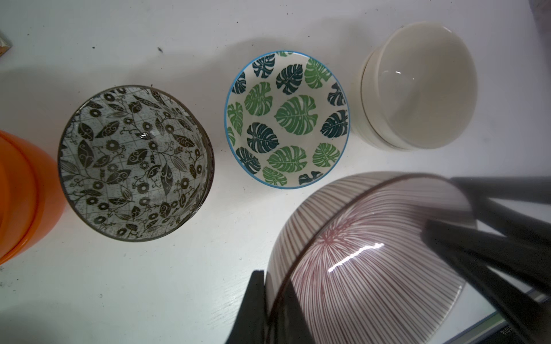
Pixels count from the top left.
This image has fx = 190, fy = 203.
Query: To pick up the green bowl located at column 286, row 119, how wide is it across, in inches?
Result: Around 4.8 inches across.
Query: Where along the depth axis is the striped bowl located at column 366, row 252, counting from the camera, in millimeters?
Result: 133 millimeters.
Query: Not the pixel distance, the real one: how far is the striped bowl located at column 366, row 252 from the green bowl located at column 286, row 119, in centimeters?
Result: I'd say 15.3 centimeters.
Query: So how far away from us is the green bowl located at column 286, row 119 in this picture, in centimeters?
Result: Its depth is about 22.8 centimeters.
